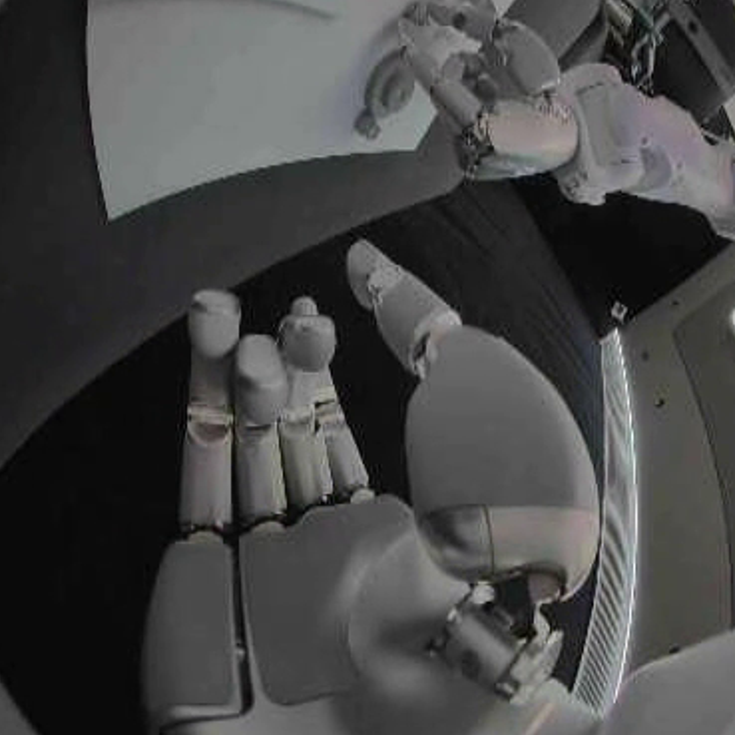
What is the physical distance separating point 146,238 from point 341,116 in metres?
0.192

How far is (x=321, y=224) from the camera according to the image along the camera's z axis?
0.363m

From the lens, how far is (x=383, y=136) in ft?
0.907

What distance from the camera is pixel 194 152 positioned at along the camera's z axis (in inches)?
5.30

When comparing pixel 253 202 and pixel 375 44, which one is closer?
pixel 375 44

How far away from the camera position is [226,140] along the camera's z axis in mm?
147

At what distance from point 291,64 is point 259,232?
0.540 ft

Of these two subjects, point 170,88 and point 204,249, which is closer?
point 170,88

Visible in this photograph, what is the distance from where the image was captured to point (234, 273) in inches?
11.44

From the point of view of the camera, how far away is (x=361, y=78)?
0.180 meters

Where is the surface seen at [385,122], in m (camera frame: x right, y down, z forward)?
(0.020, -0.224, 0.255)

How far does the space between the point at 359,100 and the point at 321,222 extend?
171 millimetres

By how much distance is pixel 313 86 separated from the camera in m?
0.159

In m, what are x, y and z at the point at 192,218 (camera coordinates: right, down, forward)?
(-0.151, -0.100, 0.186)

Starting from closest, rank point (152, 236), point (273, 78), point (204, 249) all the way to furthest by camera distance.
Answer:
point (273, 78)
point (152, 236)
point (204, 249)

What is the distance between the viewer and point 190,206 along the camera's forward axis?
17.5 centimetres

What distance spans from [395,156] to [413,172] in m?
0.102

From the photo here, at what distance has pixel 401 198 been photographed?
50.2cm

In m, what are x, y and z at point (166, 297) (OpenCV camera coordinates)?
(-0.205, -0.053, 0.224)

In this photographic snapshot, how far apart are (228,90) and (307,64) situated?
61 millimetres

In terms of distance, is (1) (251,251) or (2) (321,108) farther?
(1) (251,251)

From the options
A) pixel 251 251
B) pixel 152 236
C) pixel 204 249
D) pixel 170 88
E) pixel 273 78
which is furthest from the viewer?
pixel 251 251

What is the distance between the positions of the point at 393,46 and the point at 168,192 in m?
0.209
